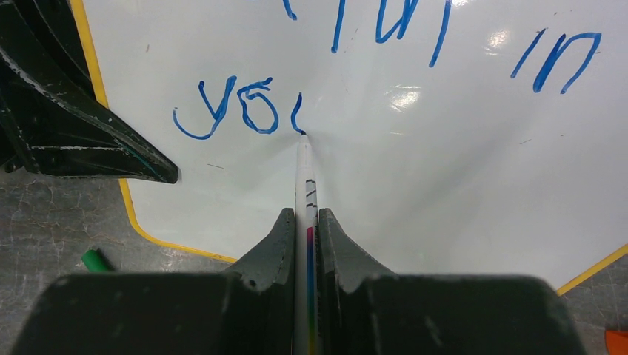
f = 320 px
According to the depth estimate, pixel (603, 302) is 13 inches from the camera.
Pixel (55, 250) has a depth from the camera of 11 inches.
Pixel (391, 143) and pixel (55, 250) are 12 inches apart.
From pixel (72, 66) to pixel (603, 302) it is 20 inches.
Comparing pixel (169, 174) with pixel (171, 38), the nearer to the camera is pixel (171, 38).
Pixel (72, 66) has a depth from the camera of 7 inches.
